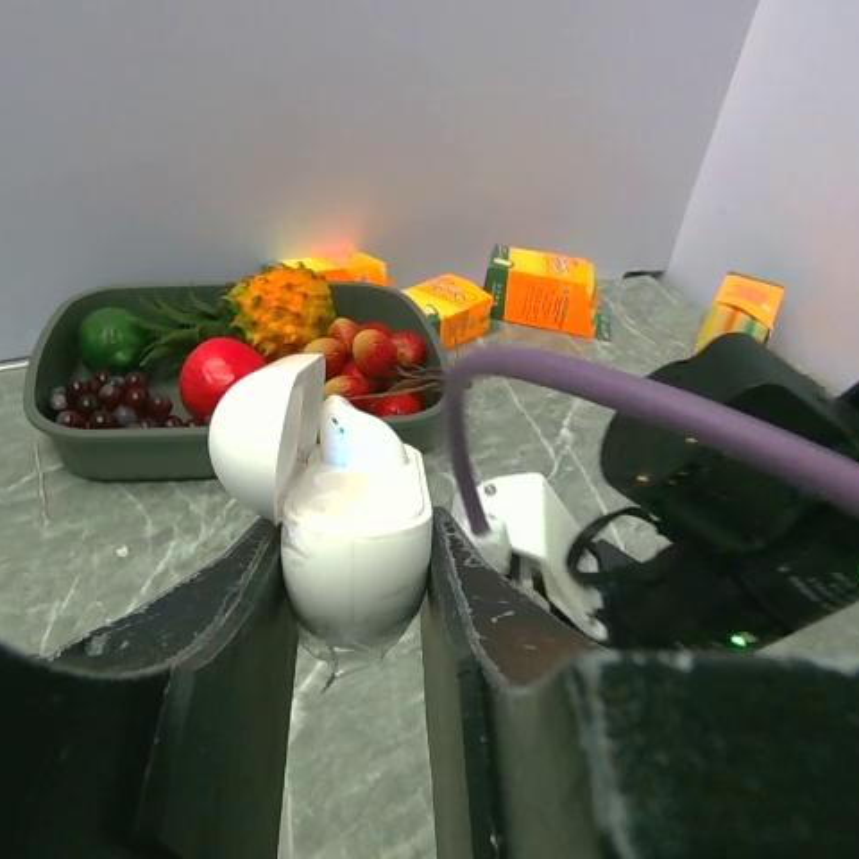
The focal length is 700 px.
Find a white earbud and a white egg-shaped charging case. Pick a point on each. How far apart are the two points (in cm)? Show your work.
White earbud: pixel (355, 439), depth ~ 13.5 cm
White egg-shaped charging case: pixel (315, 466), depth ~ 12.9 cm
Difference across the image ~ 0.8 cm
Depth difference = 13.5 - 12.9 = 0.6 cm
Total distance = sqrt(difference across the image**2 + depth difference**2) = sqrt(0.8**2 + 0.6**2) = 1.0 cm
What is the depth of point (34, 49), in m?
0.576
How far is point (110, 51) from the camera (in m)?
0.600
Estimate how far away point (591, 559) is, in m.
0.337
